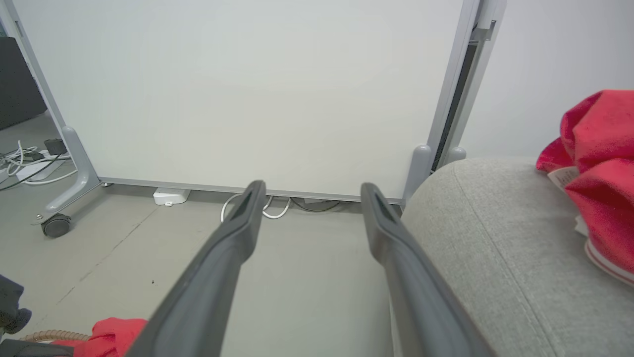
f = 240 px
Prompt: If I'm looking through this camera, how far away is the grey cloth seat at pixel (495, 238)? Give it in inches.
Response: Roughly 7.8 in.

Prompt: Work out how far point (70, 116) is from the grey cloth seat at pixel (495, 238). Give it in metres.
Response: Roughly 0.947 m.

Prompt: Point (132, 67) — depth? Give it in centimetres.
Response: Roughly 54.5 cm.

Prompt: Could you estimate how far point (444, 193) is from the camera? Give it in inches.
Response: Roughly 11.2 in.

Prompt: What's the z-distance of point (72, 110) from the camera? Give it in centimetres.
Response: Roughly 62.1 cm.

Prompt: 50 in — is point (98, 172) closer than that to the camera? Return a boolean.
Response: True

